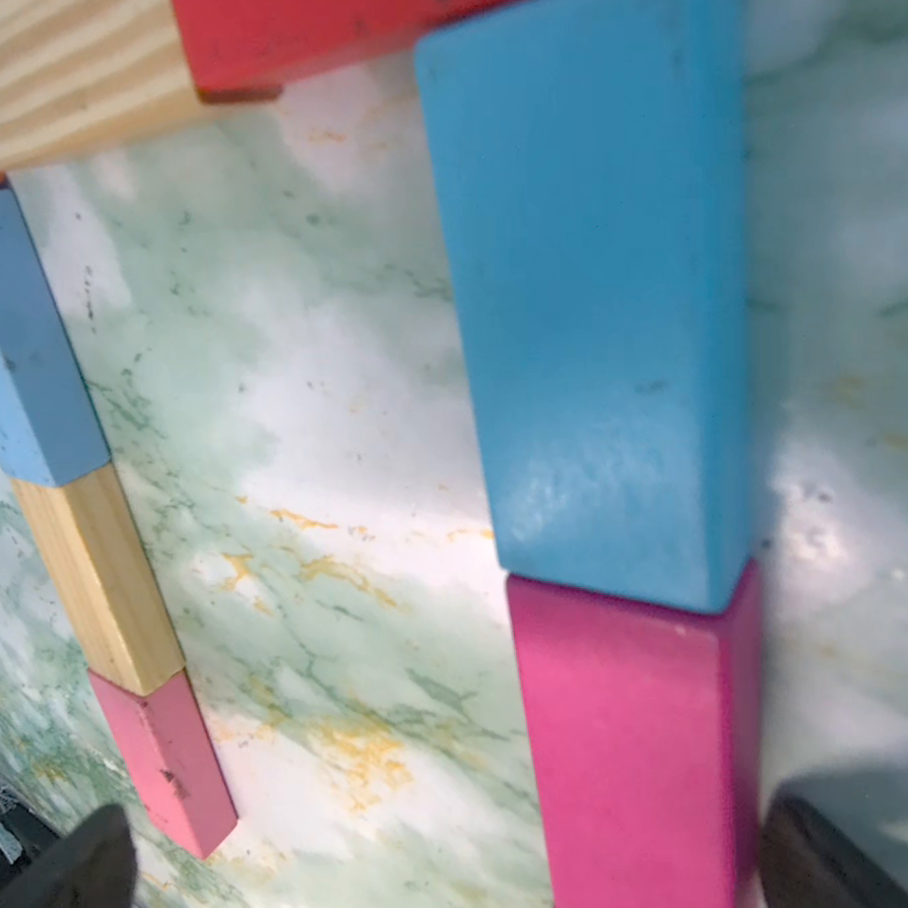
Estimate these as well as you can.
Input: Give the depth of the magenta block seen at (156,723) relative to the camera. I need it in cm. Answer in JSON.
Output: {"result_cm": 17.6}
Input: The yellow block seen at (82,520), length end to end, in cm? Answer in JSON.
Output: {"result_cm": 5.4}
